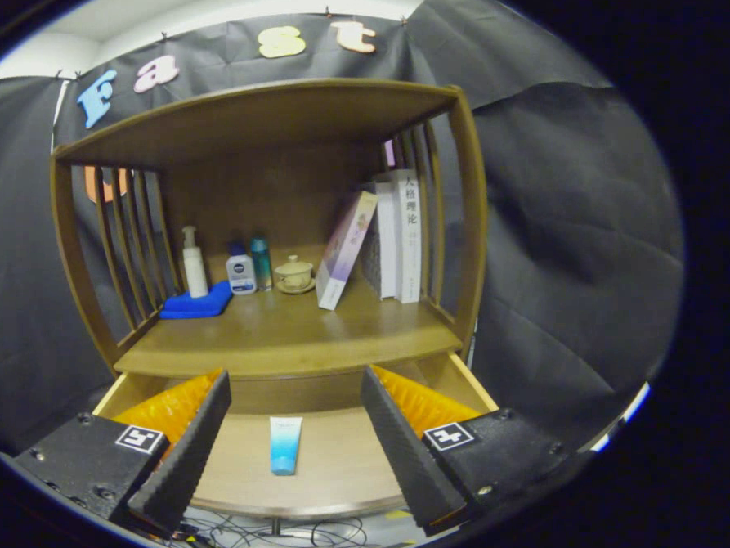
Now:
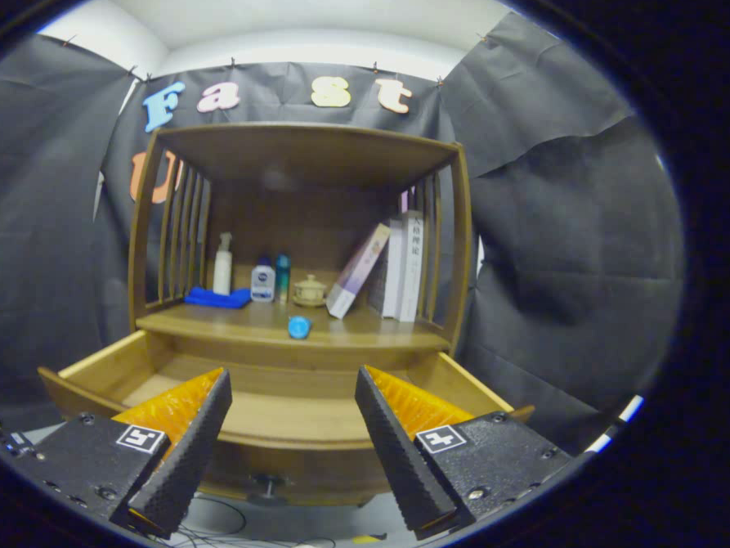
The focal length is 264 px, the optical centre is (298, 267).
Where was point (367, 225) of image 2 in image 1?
[348, 187]
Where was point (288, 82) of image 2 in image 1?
[231, 40]
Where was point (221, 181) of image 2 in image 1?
[170, 169]
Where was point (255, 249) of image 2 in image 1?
[224, 234]
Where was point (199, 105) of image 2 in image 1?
[136, 86]
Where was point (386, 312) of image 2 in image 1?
[385, 292]
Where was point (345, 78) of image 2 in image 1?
[295, 26]
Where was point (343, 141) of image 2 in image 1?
[293, 97]
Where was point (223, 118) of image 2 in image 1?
[164, 93]
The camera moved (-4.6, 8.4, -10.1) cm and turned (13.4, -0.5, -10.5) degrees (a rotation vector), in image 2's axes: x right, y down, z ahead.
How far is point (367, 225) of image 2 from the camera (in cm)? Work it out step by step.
In image 1: (348, 187)
Lens distortion: too large to triangulate
Estimated depth ≈ 72.5 cm
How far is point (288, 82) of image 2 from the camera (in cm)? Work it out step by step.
In image 1: (231, 40)
Lens distortion: too large to triangulate
Estimated depth ≈ 99.6 cm
